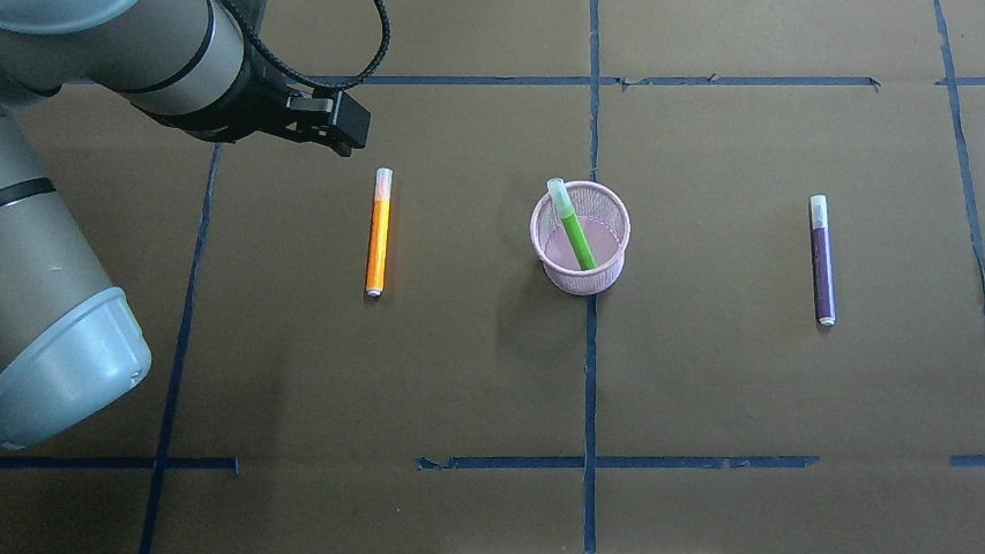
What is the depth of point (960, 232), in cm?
83.8
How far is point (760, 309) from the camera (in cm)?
81.0
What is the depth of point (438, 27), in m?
0.93
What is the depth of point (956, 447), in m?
0.76
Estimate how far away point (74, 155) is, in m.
0.86
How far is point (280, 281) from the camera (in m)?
0.82
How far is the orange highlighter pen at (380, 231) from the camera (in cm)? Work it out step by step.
Edges: (373, 296), (386, 166)
Real size: about 13.7 cm
Apparent size = sqrt((386 - 373)^2 + (296 - 166)^2) = 131 px
Focal length: about 810 px
Depth = focal length * real size / apparent size = 810 * 13.7 / 131 = 84.7 cm
